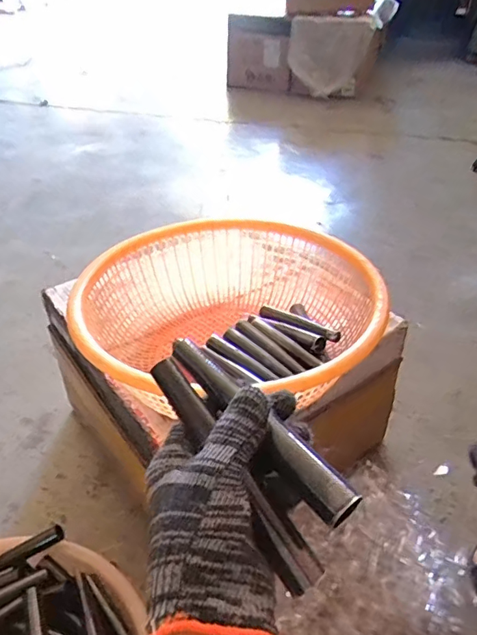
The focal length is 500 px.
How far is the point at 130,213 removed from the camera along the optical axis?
1760mm

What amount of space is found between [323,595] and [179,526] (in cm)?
55.3

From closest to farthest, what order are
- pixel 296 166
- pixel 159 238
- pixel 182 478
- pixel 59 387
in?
pixel 182 478
pixel 159 238
pixel 59 387
pixel 296 166

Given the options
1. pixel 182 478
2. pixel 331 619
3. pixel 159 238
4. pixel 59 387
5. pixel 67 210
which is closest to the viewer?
pixel 182 478

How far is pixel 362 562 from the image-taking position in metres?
0.726

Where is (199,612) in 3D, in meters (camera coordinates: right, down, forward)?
(-0.017, 0.128, 0.216)

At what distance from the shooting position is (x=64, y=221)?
1.697 metres

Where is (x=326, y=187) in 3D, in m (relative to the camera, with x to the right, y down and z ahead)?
(0.374, -0.550, 2.113)

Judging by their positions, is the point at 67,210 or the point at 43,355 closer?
the point at 43,355

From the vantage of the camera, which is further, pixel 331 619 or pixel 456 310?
pixel 456 310

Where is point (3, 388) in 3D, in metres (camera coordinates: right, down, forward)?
(-0.516, 0.156, 1.093)

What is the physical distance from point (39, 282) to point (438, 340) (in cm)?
103.8

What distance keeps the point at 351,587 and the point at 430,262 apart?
3.472 feet

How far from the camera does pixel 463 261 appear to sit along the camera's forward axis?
4.968ft

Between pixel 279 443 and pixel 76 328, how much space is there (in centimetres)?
37.8

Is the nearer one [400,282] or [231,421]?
[231,421]

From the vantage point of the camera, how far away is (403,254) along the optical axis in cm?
150.2

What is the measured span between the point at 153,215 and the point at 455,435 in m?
1.223

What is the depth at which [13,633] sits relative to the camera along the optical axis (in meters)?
0.590

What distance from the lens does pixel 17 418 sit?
3.350ft

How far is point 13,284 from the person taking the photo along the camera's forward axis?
1.375m

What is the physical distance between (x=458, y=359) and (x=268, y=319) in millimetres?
610

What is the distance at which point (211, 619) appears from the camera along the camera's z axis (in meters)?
0.217
